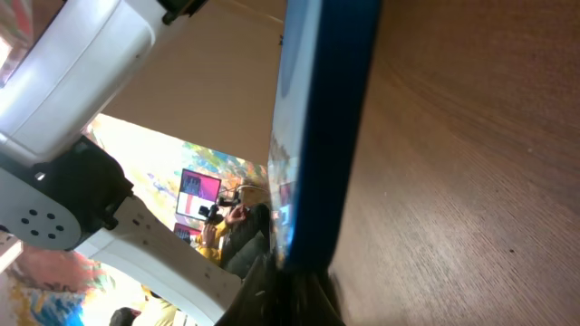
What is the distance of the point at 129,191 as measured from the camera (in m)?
0.315

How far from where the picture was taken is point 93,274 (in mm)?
3425

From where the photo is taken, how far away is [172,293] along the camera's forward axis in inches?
13.12

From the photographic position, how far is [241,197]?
2717mm

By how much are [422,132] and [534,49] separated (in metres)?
0.136

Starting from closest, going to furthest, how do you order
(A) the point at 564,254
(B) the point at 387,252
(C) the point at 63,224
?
(A) the point at 564,254 < (C) the point at 63,224 < (B) the point at 387,252

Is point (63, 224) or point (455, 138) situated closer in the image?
point (63, 224)

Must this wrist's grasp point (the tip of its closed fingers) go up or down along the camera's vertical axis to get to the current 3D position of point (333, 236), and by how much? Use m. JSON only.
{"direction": "up", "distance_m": 0.025}

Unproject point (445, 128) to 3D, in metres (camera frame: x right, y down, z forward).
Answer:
(0.175, -0.038, 0.325)

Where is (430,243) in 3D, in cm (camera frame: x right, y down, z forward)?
(14.5, 8.3, 29.8)

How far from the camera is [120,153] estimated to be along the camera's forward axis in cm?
295.3

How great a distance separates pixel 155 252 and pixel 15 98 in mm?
181

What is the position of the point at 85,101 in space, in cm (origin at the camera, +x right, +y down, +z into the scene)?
(-15.4, -4.6, 22.2)

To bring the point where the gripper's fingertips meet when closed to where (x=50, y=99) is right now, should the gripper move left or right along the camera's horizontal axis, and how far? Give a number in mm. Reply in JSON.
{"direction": "left", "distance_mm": 177}

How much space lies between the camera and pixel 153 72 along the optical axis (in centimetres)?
75.6

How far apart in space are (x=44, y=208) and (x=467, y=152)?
0.388 m

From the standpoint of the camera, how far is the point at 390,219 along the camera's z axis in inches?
14.79

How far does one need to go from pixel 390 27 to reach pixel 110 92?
49.3 centimetres

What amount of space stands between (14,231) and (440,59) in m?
0.487

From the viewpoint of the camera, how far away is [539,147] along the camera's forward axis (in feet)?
0.720

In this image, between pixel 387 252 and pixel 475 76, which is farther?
pixel 387 252

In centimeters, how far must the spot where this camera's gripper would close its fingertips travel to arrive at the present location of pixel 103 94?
21.0

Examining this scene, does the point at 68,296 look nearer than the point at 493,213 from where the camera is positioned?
No

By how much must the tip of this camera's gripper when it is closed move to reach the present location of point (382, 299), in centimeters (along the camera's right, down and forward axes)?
(11.2, 12.7, 24.9)

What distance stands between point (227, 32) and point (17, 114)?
1.945ft

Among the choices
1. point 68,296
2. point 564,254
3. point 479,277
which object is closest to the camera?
point 564,254

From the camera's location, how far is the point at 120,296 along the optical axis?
138.26 inches
